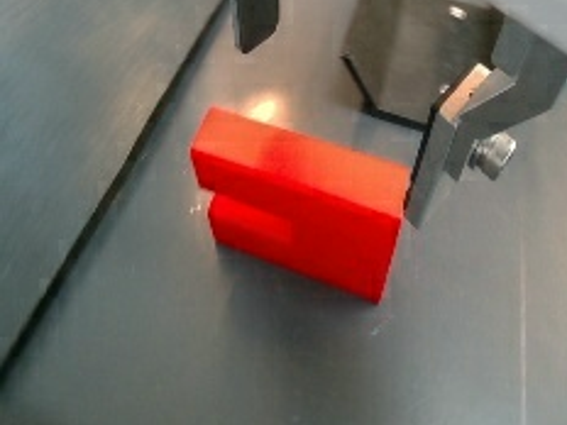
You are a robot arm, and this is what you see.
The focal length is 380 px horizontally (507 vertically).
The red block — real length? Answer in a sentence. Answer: I'd say 3.9 in.
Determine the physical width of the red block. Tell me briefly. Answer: Somewhere near 2.5 in.
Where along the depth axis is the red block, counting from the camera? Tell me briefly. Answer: 6.8 in from the camera.
